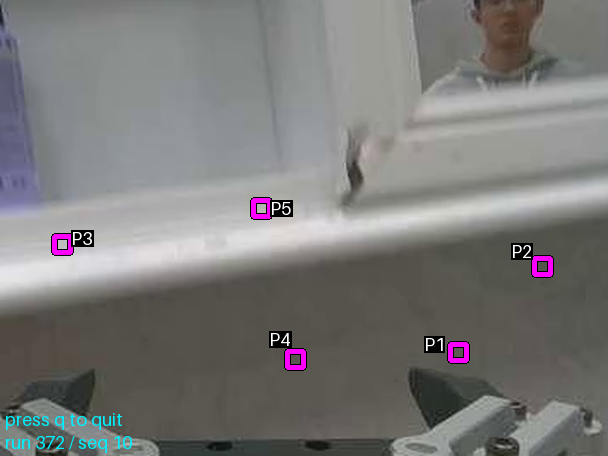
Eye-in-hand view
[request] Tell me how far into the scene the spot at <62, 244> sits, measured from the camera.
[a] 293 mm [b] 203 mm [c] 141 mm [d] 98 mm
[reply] a
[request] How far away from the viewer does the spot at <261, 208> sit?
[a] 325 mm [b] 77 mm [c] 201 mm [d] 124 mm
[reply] a
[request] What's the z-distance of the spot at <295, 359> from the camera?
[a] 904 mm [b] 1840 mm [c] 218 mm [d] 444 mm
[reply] d
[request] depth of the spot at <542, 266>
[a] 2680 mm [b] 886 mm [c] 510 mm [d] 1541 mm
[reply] c
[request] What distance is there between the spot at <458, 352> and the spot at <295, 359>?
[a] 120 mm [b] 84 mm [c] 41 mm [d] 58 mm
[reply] a
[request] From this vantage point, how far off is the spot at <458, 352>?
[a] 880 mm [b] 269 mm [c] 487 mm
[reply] c
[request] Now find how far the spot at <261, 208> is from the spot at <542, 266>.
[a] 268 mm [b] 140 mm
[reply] a
